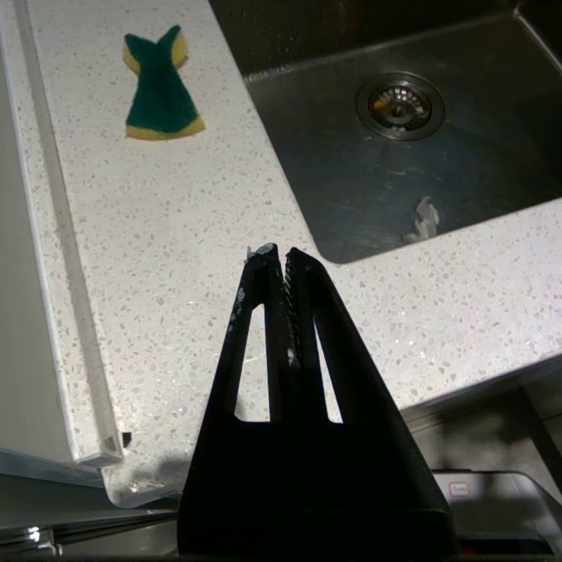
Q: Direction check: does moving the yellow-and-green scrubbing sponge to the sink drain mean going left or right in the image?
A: right
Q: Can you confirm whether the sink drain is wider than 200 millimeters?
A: nope
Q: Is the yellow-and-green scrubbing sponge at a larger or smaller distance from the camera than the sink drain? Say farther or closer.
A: closer
